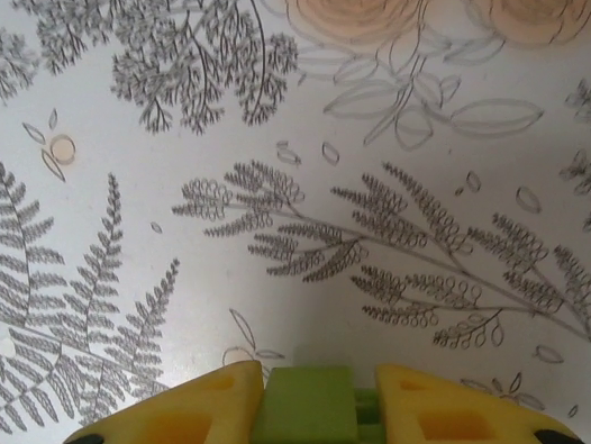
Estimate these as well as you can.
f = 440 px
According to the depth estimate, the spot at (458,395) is 7.3 cm from the camera.
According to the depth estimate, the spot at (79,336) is 12.1 cm from the camera.
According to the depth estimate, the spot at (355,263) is 10.8 cm from the camera.
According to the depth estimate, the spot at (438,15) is 10.1 cm from the camera.
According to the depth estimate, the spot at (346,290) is 10.8 cm from the camera.
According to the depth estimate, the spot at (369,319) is 10.8 cm from the camera.
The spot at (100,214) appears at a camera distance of 11.8 cm.
